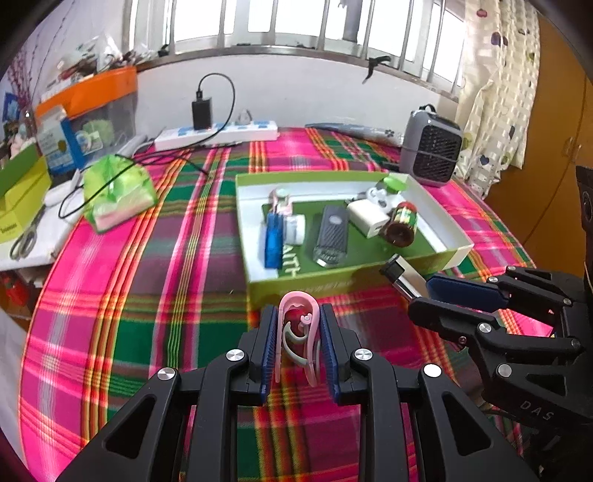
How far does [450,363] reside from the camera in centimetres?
14.3

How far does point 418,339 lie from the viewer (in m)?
0.160

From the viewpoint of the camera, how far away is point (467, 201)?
35.2 centimetres

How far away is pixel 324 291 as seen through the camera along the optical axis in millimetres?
172

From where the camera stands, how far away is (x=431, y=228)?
0.857ft

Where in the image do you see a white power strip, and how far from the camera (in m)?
(221,137), 0.386 m

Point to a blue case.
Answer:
[274,241]

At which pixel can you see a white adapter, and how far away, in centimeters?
(368, 219), 22.5 centimeters

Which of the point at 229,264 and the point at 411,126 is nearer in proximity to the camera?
the point at 229,264

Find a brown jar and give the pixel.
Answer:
(401,224)

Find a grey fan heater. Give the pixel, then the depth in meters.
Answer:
[431, 147], 0.298 meters

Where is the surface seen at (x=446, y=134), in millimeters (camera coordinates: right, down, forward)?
(249, -195, 279)

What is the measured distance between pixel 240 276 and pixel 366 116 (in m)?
0.680

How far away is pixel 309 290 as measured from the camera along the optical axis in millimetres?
164

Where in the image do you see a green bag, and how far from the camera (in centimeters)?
(117, 193), 19.4 centimeters

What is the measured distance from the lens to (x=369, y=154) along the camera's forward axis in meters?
0.425

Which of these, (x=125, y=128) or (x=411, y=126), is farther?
(x=125, y=128)

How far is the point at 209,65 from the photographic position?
1.383 ft

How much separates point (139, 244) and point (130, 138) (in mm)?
490

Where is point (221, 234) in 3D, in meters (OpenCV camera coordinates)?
(-0.074, -0.018, 0.221)

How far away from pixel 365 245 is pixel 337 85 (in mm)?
572

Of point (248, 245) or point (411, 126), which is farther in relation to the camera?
point (411, 126)

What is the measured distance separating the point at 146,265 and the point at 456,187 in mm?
552
